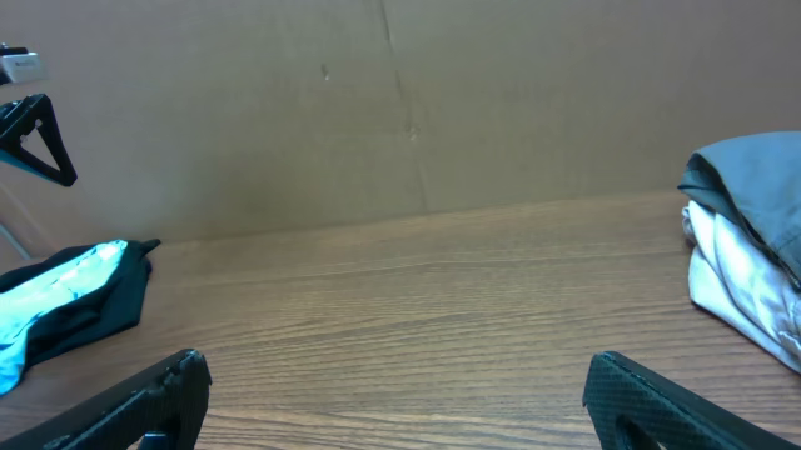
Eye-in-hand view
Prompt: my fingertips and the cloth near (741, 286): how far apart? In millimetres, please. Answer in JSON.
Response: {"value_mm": 339}

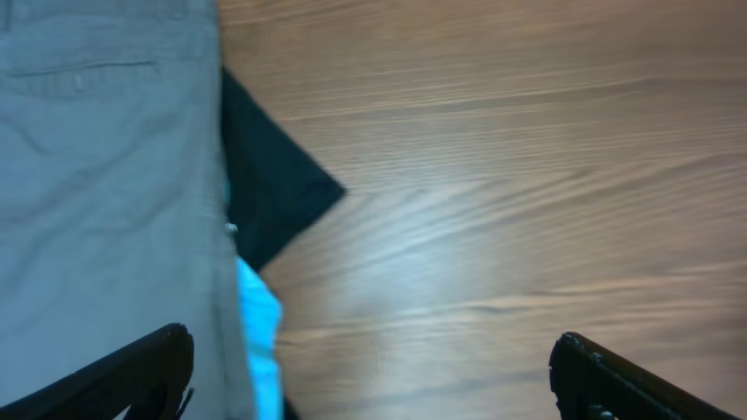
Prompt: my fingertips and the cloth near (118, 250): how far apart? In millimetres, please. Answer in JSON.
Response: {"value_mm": 303}

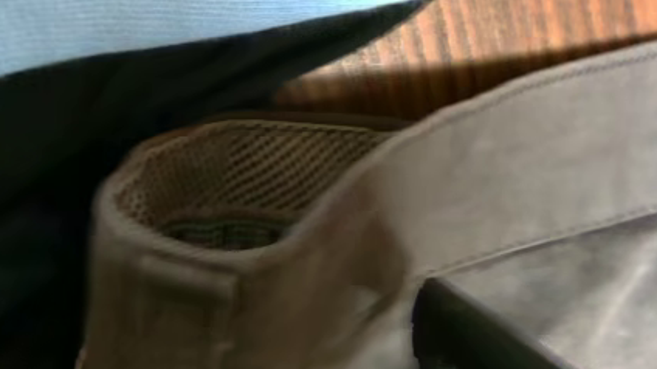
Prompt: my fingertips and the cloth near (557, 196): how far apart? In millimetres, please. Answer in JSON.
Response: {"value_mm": 69}

